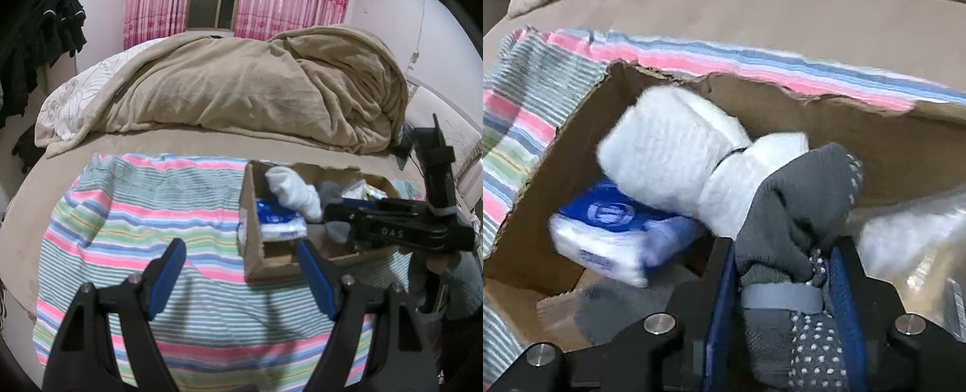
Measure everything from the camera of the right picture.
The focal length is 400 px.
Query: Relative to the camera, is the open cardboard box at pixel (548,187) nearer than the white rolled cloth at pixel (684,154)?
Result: Nope.
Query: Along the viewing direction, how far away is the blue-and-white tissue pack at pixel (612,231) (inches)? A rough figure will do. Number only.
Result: 6
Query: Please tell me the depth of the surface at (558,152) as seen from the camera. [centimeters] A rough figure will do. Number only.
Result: 18
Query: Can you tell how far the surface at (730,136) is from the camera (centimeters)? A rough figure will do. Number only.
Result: 15
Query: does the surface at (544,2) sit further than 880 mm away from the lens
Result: Nope.
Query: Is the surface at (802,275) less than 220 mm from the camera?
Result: Yep.
